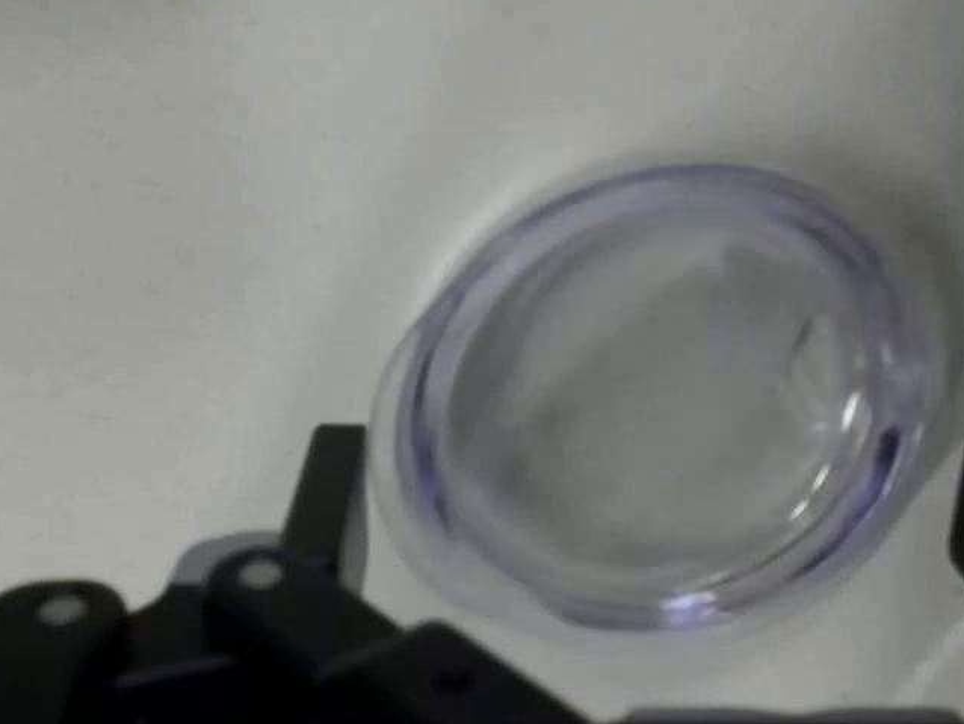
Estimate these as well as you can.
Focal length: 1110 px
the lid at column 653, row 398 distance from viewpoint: 0.175 meters
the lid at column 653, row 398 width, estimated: 0.089 meters
